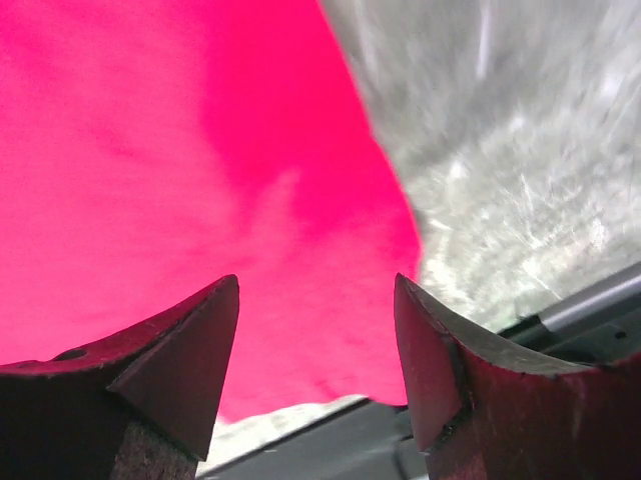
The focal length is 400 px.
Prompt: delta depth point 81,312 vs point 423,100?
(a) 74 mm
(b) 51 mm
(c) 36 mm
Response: a

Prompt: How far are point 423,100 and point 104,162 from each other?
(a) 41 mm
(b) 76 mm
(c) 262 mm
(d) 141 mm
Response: d

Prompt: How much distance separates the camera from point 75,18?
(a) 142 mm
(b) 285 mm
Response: a

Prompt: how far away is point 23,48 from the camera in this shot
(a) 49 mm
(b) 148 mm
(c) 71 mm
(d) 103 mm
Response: b

